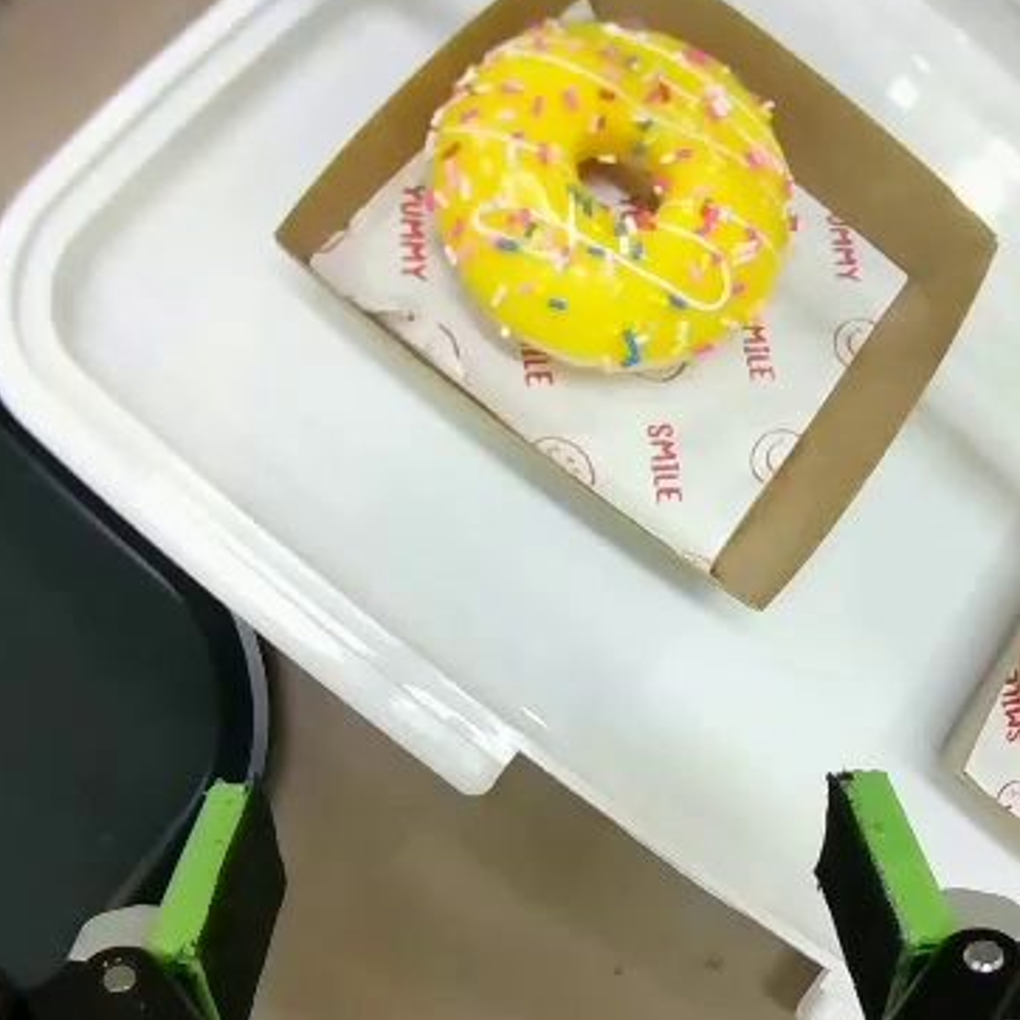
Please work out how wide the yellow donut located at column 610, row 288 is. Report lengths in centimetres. 8.7 centimetres or so.
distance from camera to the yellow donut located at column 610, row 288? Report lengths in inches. 9.0 inches.
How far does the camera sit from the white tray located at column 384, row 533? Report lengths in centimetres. I'd say 23.7 centimetres.
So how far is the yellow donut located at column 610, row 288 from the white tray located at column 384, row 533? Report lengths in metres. It's about 0.078 metres.
